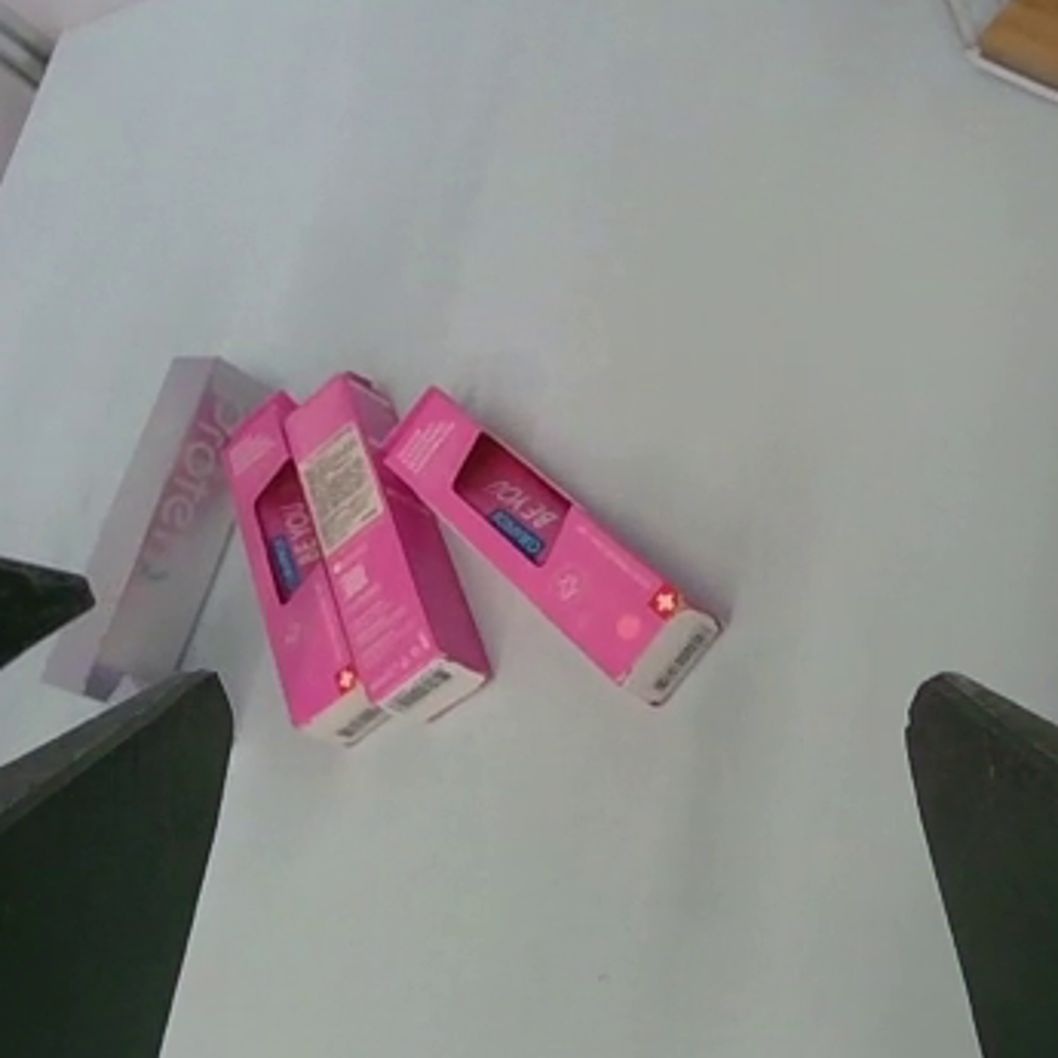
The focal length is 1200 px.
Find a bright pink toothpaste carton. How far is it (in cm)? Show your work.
Location: (627, 611)
Edge pixels: (517, 580), (581, 506)
Span in the image = sqrt((581 - 517)**2 + (580 - 506)**2) = 98 px
Real span ~ 3.5 cm
Distance = focal length * real span / span in the image = 1200 * 3.5 / 98 = 42.9 cm
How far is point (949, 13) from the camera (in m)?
0.430
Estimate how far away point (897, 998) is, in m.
0.343
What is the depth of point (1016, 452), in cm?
37.9
